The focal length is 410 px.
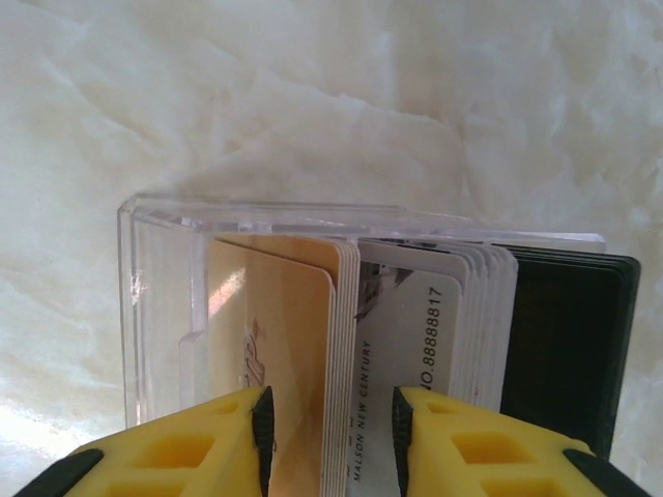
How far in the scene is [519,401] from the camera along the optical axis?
10.5 cm

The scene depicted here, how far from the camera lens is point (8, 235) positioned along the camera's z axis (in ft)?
0.36

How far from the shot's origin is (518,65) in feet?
0.53

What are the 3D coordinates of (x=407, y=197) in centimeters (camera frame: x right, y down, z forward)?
(2.9, -2.1, 15.3)

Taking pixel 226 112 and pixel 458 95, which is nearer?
pixel 226 112

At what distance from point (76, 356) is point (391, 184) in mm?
117

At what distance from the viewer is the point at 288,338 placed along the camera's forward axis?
0.315 feet

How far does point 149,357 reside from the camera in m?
0.13

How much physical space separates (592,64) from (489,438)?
0.590 feet

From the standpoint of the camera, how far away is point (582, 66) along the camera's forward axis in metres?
0.17

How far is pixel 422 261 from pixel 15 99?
11.1cm

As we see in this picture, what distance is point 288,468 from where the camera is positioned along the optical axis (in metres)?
0.10

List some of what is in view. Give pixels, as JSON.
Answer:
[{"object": "clear box", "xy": [155, 311]}]

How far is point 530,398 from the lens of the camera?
104 mm

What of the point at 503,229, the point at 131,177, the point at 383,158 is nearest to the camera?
the point at 131,177

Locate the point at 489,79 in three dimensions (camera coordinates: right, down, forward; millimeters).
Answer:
(62, -68, 158)

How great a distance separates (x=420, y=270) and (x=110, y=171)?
91 mm

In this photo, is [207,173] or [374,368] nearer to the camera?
[374,368]
